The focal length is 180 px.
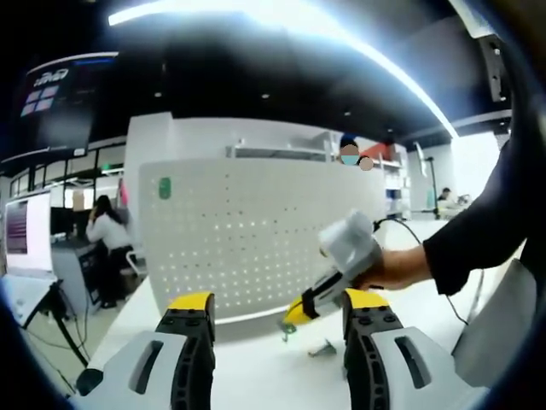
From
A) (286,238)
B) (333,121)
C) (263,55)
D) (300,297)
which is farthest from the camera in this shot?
(333,121)

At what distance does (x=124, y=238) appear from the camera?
1.431 metres

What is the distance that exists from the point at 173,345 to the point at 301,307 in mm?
226

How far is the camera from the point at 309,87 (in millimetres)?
2206

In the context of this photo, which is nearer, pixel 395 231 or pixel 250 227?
pixel 250 227

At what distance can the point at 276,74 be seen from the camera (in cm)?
192.8

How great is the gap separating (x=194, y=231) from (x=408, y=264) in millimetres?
375

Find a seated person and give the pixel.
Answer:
(107, 231)

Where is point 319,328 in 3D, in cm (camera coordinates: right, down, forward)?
(9.3, 25.6, 31.8)

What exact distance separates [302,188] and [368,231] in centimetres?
24.6

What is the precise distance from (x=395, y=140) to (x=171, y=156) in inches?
201.72

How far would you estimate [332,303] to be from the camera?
0.207m

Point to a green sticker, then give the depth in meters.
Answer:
(165,187), 0.312 meters

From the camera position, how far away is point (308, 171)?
0.436 m

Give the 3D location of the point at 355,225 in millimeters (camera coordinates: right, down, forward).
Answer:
(95, 20, 202)

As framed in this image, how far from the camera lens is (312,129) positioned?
3306 mm

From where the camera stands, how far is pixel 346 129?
3411 mm

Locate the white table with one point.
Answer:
[256, 376]

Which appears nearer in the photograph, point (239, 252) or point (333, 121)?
point (239, 252)

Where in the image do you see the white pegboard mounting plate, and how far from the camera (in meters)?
[256, 231], 0.386 meters

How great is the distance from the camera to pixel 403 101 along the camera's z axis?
7.621ft
